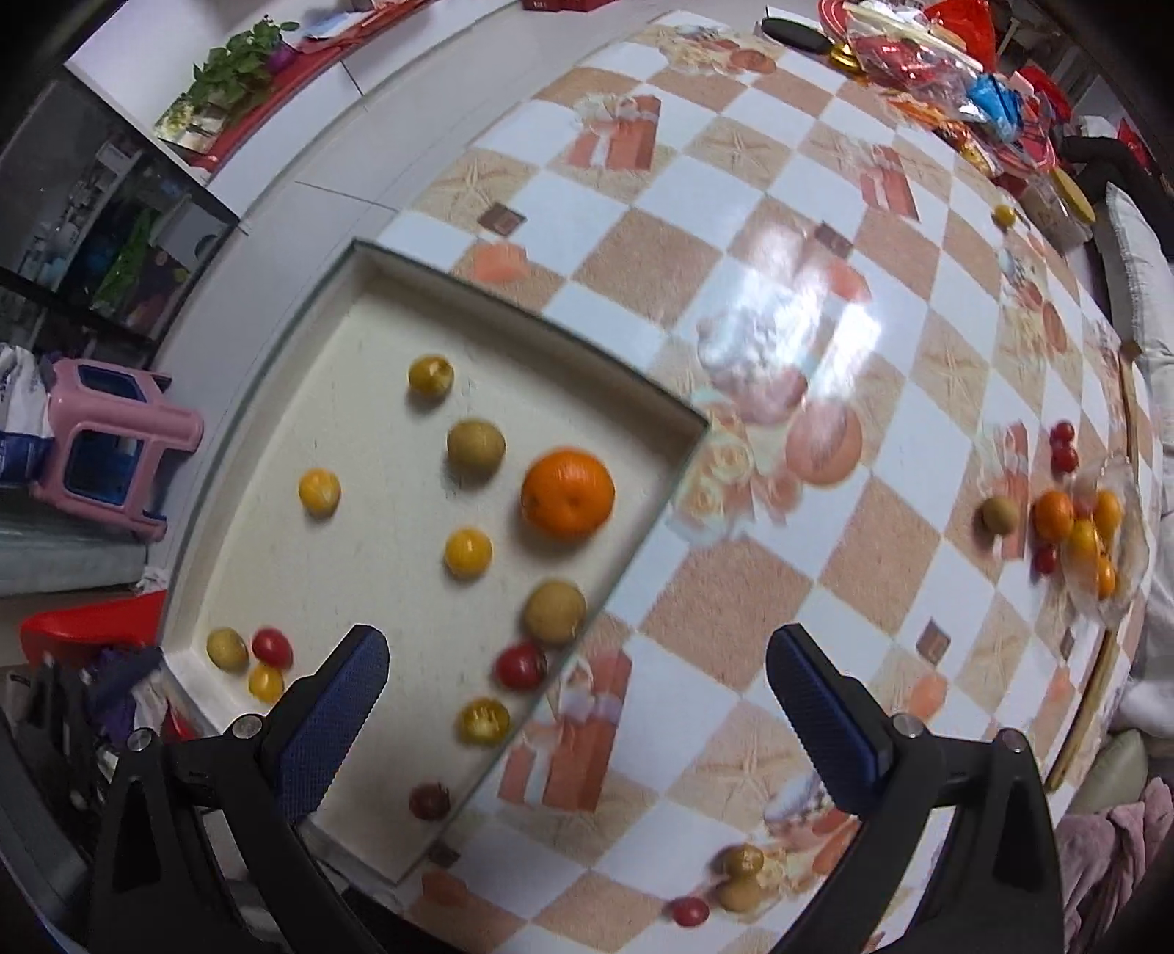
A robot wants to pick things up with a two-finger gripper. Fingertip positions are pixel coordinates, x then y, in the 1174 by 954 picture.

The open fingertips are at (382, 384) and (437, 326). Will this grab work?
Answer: No

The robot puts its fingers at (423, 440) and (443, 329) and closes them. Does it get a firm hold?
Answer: Yes

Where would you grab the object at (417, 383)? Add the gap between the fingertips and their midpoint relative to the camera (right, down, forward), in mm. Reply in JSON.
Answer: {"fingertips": [[409, 412], [467, 352]], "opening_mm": 42, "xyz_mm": [-69, -60, 214]}

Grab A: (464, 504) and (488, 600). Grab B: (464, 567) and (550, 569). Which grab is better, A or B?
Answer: A

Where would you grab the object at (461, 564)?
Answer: [[434, 551], [518, 554]]

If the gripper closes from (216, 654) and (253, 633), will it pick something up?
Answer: Yes

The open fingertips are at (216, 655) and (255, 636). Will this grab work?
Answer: Yes

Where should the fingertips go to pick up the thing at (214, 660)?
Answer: [[224, 609], [247, 685]]

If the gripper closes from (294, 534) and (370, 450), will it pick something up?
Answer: Yes

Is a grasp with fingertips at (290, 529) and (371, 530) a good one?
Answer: No

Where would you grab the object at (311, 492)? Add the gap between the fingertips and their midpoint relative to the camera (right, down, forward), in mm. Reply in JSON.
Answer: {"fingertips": [[321, 534], [335, 452]], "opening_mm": 44, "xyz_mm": [-130, -4, 212]}

